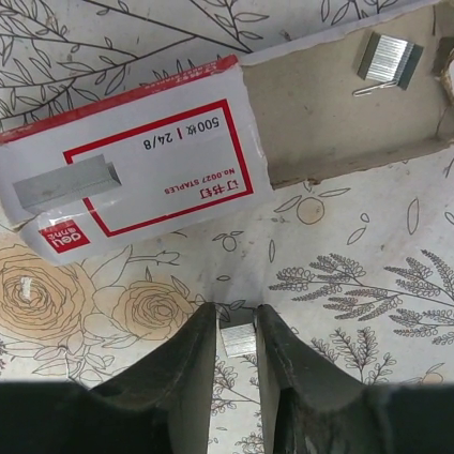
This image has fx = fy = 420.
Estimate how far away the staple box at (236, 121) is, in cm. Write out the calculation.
Real size ≈ 3.8 cm
Edges: (218, 61), (261, 203)
Size in the image = √((261 − 218)² + (203 − 61)²) = 148 px
Distance from the camera = focal length × real size / size in the image = 420 × 3.8 / 148 = 10.8 cm
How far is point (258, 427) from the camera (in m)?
0.18
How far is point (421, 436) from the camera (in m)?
0.03
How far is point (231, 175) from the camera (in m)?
0.11
